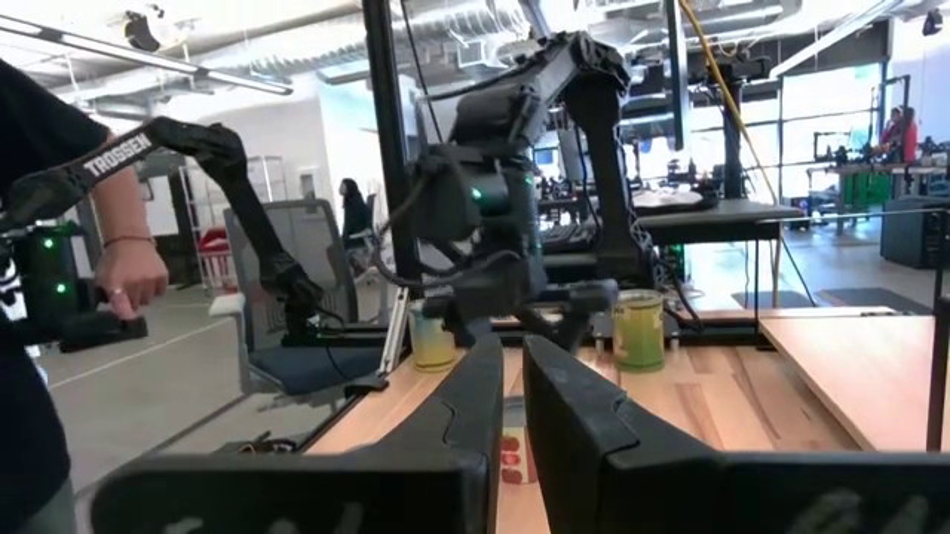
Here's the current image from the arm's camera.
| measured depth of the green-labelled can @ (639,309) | 24.6 inches |
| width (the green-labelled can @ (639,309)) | 2.4 inches |
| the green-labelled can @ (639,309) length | 4.3 inches |
